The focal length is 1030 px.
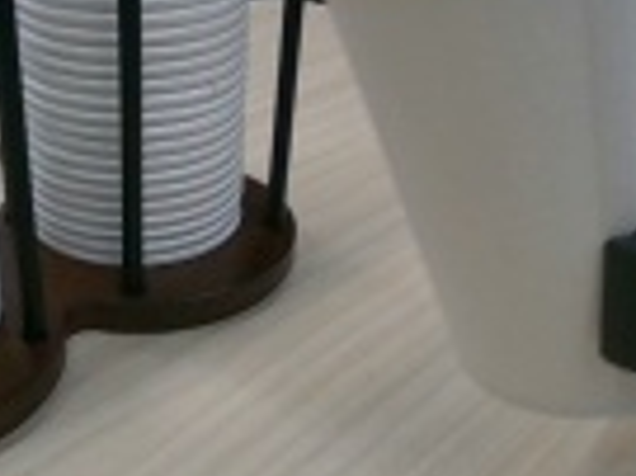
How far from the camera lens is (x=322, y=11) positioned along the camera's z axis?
0.618 meters

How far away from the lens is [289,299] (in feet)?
1.124

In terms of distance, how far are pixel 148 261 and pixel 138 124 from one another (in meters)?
0.057

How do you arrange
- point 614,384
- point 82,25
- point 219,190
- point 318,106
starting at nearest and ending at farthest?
point 614,384 → point 82,25 → point 219,190 → point 318,106

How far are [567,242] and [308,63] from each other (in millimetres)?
388

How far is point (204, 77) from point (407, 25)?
0.550 feet

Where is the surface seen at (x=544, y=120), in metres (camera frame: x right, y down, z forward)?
(0.032, -0.017, 0.152)

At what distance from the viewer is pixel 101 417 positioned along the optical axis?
282 mm

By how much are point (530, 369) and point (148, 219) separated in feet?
0.551

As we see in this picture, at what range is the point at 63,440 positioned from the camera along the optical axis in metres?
0.272

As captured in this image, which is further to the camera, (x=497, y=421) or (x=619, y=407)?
(x=497, y=421)

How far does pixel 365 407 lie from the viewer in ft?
0.972

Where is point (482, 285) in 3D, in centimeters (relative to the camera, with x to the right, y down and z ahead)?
(2.7, 0.8, 17.7)

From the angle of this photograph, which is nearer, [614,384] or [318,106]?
[614,384]

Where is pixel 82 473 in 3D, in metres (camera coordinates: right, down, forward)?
(-0.062, 0.062, 0.261)

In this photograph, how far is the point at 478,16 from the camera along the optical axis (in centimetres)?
14.4

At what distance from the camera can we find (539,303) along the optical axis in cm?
17.4

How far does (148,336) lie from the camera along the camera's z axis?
1.042 feet

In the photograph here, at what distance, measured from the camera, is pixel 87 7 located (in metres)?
0.287

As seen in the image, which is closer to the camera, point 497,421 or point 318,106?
point 497,421

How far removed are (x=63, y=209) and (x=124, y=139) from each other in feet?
0.157

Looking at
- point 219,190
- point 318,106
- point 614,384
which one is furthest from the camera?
point 318,106

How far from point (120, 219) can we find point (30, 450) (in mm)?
75
